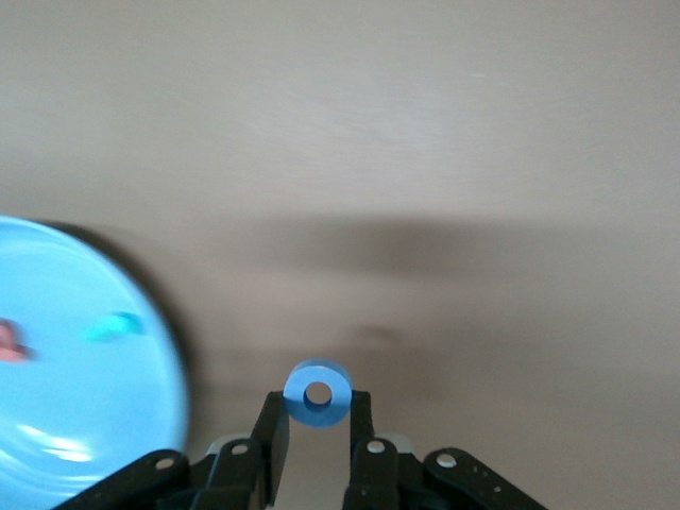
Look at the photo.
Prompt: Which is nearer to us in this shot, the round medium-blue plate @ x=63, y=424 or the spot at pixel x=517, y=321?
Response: the spot at pixel x=517, y=321

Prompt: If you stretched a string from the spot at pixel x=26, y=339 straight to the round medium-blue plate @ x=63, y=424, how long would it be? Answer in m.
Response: 0.06 m

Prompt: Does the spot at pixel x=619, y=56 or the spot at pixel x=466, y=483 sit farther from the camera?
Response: the spot at pixel x=619, y=56

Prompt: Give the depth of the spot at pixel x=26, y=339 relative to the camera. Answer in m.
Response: 0.25 m

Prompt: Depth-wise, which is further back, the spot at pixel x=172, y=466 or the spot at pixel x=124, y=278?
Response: the spot at pixel x=124, y=278

